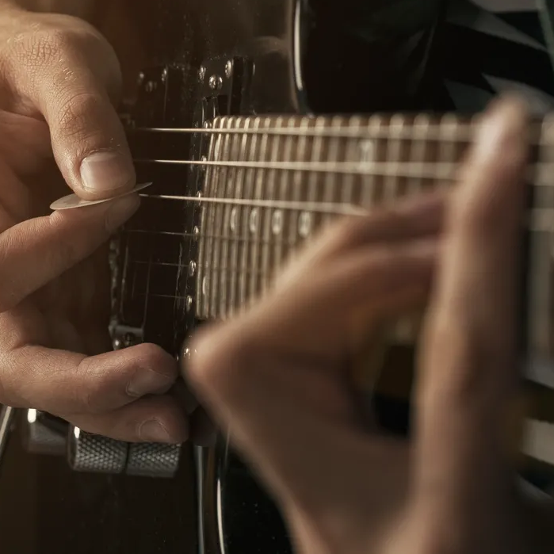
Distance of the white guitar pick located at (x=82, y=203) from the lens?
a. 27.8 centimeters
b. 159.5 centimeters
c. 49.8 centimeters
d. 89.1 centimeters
a
